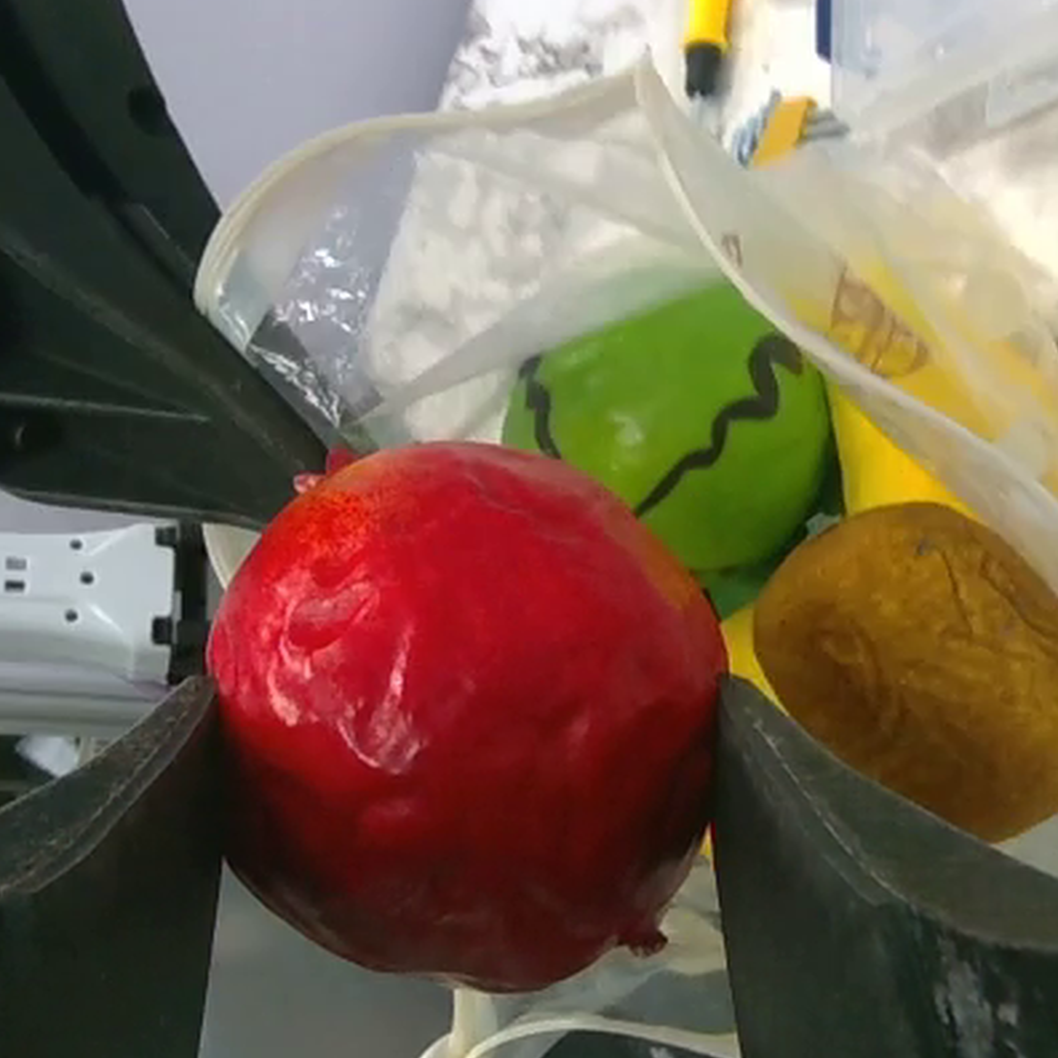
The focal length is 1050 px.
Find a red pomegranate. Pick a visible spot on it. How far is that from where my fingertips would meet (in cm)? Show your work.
Where the fingertips would meet: pixel (482, 700), depth ≈ 14.9 cm
Red pomegranate: pixel (468, 663), depth ≈ 11.7 cm
Forward = object depth - fingertip depth = 11.7 - 14.9 = -3.2 cm
Right of the fingertips ≈ 0.0 cm
Down from the fingertips ≈ -0.8 cm
Straight-line distance = sqrt(forward^2 + right^2 + down^2) = sqrt((-3.2)^2 + 0.0^2 + (-0.8)^2) = 3.3 cm
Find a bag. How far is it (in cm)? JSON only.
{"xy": [426, 249], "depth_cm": 18.2}
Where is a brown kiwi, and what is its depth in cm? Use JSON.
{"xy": [912, 642], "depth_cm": 18.2}
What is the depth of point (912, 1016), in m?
0.067
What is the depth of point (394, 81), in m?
0.700
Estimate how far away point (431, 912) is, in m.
0.119
